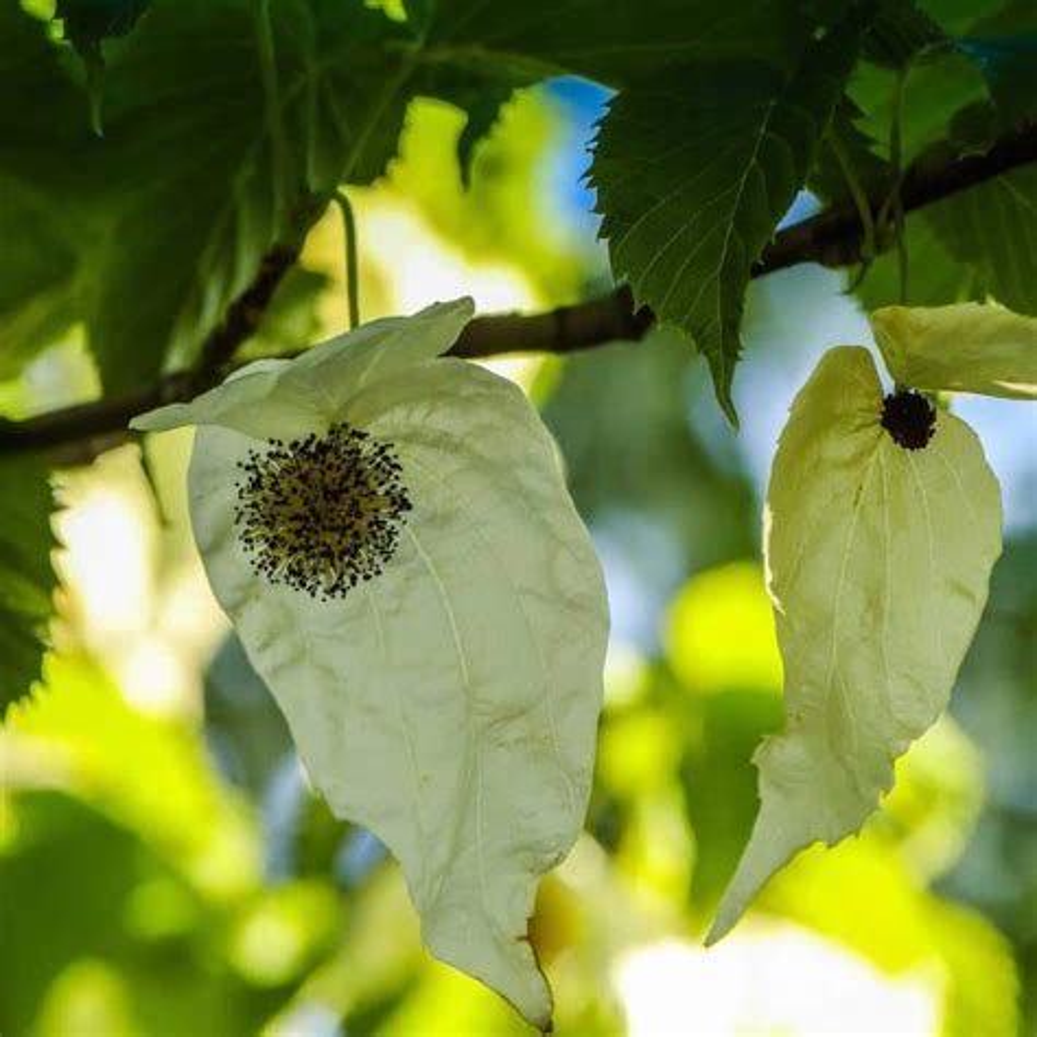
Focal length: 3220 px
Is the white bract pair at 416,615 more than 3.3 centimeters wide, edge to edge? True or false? true
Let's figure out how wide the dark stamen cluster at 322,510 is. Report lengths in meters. 0.029
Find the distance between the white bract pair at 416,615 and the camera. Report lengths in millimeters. 526
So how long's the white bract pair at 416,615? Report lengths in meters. 0.115
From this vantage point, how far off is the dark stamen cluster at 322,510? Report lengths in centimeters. 55.1
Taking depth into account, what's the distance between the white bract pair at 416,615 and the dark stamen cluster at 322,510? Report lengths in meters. 0.035
